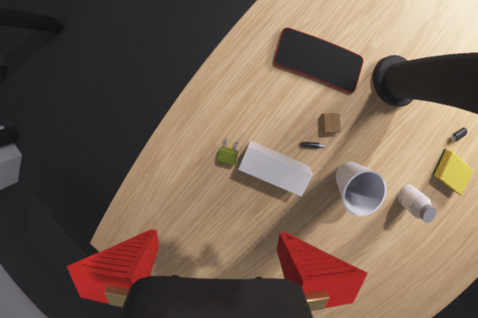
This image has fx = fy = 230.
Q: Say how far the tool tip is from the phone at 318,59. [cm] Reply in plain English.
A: The phone at 318,59 lies roughly 32.7 cm from the fingertips.
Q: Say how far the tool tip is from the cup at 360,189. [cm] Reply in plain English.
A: The cup at 360,189 lies roughly 32.4 cm from the fingertips.
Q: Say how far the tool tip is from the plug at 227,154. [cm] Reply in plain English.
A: The plug at 227,154 lies roughly 25.3 cm from the fingertips.
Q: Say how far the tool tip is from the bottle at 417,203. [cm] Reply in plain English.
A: The bottle at 417,203 lies roughly 37.1 cm from the fingertips.
